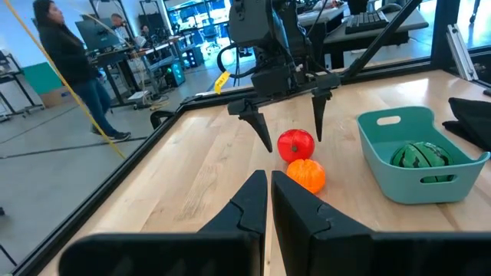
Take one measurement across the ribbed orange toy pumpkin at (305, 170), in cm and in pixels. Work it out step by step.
Real size ≈ 5.2 cm
Endpoints: (292, 161), (324, 184)
Size in pixels = sqrt((324 - 292)^2 + (184 - 161)^2) = 39 px
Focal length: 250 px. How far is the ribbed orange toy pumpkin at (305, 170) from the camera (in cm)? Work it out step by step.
Depth = focal length * real size / size in pixels = 250 * 5.2 / 39 = 33.3 cm
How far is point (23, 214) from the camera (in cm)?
211.5
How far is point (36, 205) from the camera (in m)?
2.183
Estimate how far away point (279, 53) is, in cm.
36.2
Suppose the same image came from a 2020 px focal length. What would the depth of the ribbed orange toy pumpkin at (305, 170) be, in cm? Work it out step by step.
Depth = focal length * real size / size in pixels = 2020 * 5.2 / 39 = 269.3 cm
